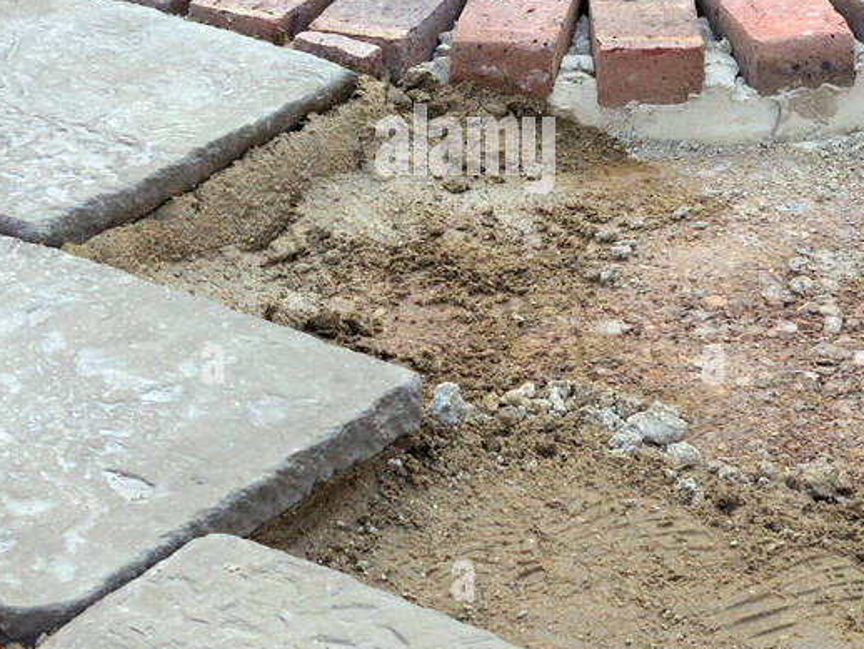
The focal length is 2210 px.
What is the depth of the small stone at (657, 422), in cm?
294.1
